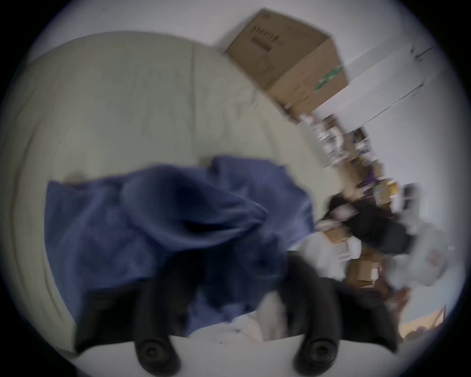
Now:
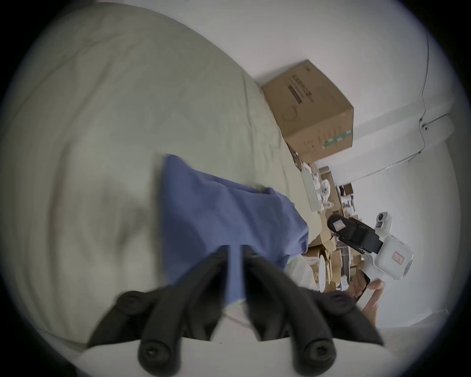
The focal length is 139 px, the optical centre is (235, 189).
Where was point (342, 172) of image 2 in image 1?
[349, 116]
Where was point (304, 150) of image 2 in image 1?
[295, 99]
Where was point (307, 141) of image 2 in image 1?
[293, 89]
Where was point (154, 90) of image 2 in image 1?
out of view
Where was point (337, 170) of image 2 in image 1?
[345, 115]
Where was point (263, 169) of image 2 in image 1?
[217, 135]
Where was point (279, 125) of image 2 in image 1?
[255, 81]
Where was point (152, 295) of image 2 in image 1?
on the gripper
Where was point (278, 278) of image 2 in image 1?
on the gripper
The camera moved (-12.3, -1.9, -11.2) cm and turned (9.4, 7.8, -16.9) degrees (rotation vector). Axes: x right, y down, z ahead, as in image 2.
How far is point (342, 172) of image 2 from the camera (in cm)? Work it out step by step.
Same point in image 1: (349, 116)
Lens distortion: too large to triangulate
Depth by eye ≈ 230.8 cm
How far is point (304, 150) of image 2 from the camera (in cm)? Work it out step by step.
Same point in image 1: (295, 99)
Lens distortion: too large to triangulate
Depth by eye ≈ 93.0 cm
